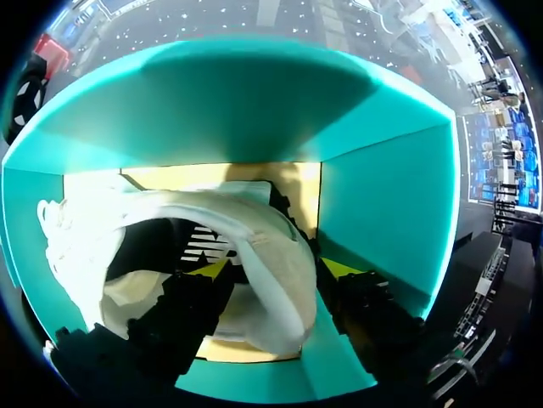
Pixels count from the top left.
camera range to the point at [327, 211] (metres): 0.15
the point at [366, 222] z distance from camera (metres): 0.09
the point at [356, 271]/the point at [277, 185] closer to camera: point at [356, 271]
